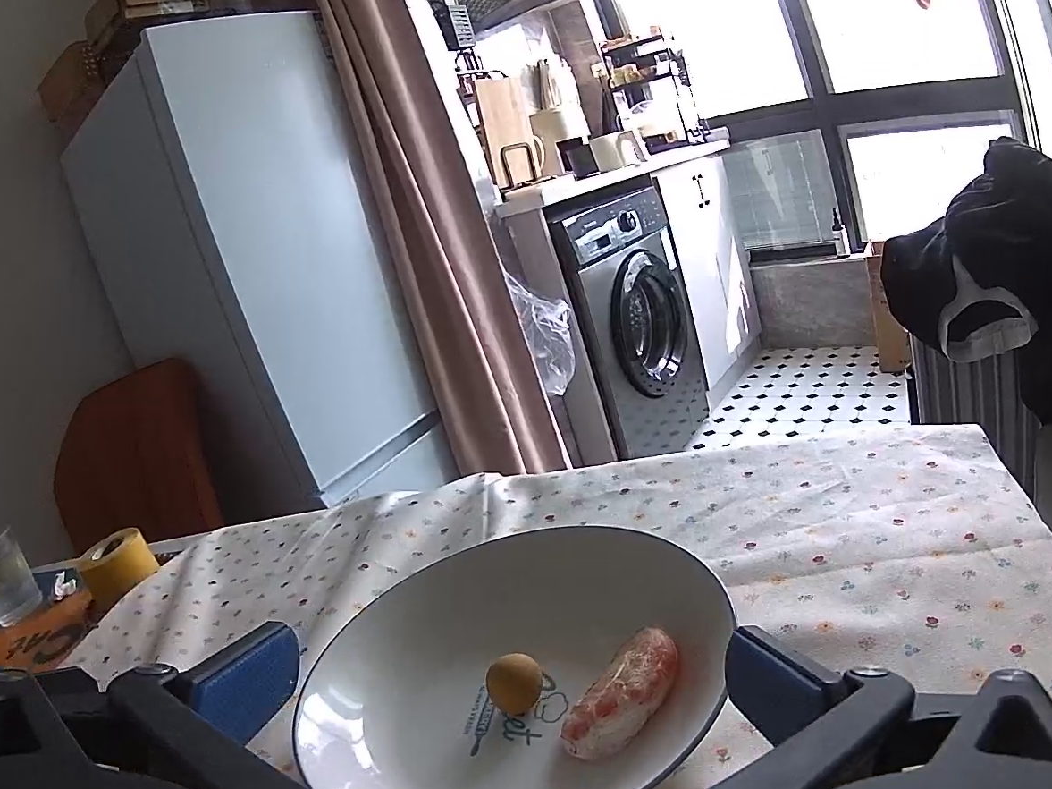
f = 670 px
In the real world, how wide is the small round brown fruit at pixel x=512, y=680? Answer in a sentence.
Width-wise, the small round brown fruit at pixel x=512, y=680 comes in at 2.5cm.
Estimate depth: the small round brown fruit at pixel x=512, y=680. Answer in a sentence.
The distance between the lens and the small round brown fruit at pixel x=512, y=680 is 29.4cm.
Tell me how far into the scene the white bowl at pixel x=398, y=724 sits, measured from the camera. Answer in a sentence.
Looking through the camera, the white bowl at pixel x=398, y=724 is about 30.8cm away.
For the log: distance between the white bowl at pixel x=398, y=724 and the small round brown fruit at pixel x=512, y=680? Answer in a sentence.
The distance from the white bowl at pixel x=398, y=724 to the small round brown fruit at pixel x=512, y=680 is 6.5cm.
